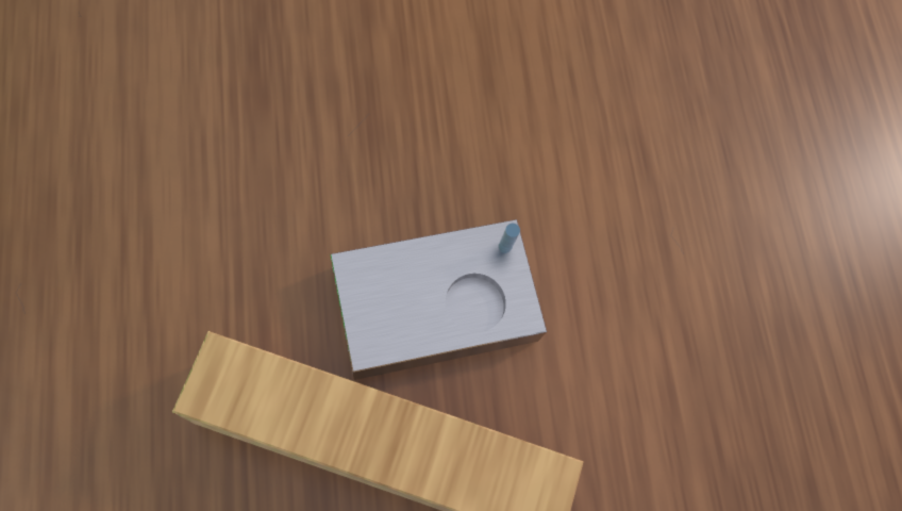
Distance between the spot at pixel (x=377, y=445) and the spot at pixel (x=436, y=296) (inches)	3.3
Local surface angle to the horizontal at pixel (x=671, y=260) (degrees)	0
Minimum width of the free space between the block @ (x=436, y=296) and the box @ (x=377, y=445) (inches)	0.3
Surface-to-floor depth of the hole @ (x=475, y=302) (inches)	0.3
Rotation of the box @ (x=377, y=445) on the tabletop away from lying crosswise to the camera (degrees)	18
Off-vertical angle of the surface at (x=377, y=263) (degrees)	90
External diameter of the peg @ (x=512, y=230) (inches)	0.3
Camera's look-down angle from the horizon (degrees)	71
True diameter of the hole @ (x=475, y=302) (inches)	1.2
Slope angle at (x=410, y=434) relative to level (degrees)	0
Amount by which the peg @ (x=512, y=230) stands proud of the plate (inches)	1.0
